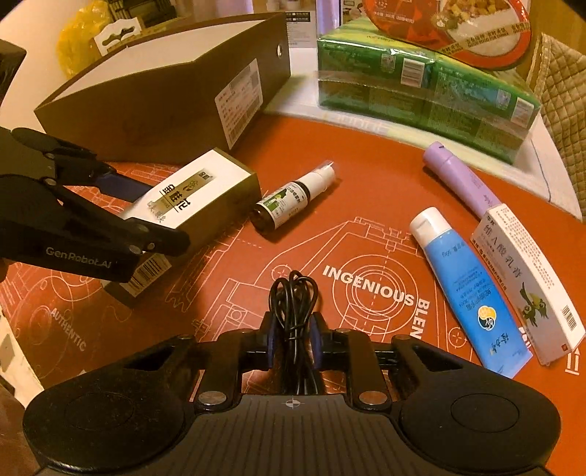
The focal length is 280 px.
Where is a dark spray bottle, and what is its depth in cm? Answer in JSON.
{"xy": [289, 199], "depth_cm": 20.4}
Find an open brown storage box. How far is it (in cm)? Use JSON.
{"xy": [164, 106], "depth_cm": 20.8}
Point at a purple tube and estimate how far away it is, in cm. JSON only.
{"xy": [461, 179], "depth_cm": 21.1}
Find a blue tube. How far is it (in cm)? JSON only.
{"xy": [468, 293], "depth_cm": 16.1}
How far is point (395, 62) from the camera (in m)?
0.225
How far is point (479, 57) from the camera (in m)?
0.188
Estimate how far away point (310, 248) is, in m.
0.205
